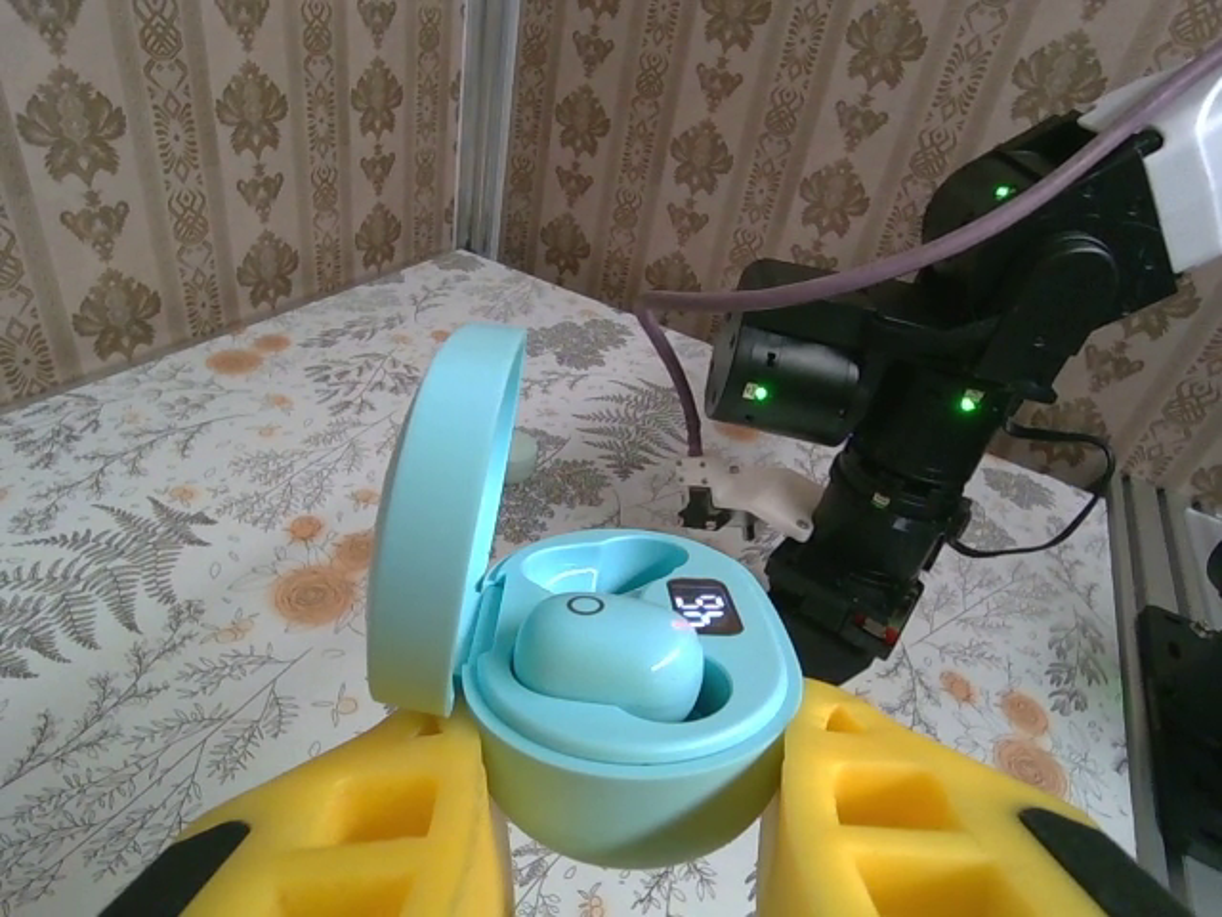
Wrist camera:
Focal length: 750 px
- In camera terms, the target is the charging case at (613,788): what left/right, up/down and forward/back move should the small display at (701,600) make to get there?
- Left by 0.5 inches; down by 0.5 inches; back by 1.1 inches.
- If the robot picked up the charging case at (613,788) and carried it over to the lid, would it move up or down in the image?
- Up.
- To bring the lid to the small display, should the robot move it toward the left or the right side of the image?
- Right.
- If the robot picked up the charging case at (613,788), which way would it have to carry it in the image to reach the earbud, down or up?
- Up.
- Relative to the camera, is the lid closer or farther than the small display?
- Closer.
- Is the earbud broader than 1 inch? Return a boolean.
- False
